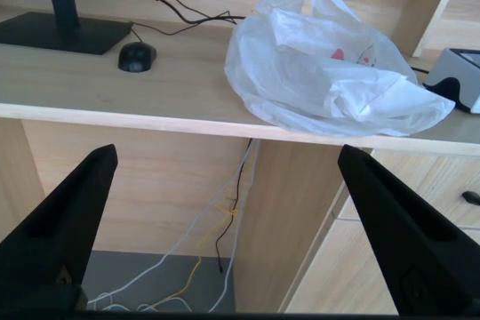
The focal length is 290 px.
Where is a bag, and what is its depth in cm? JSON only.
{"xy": [320, 74], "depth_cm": 24.9}
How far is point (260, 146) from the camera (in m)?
0.85
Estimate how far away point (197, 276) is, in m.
1.13
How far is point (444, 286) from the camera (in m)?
0.07
